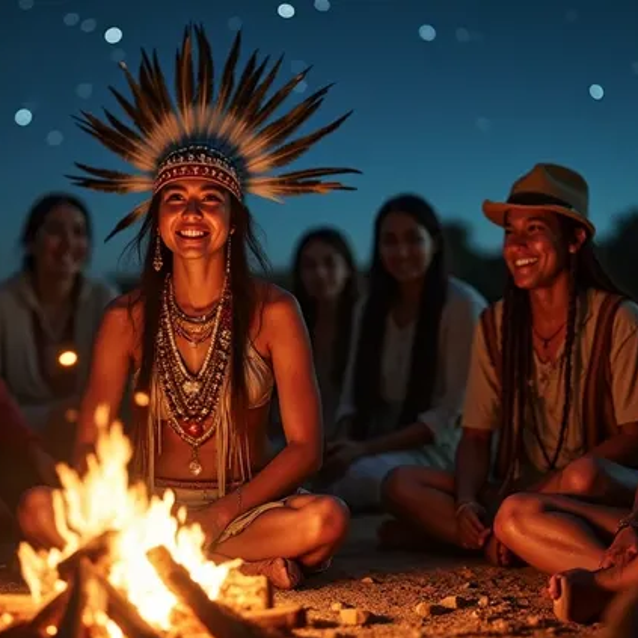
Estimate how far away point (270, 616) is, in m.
3.928
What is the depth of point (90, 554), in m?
3.689
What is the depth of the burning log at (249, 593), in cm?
410.9
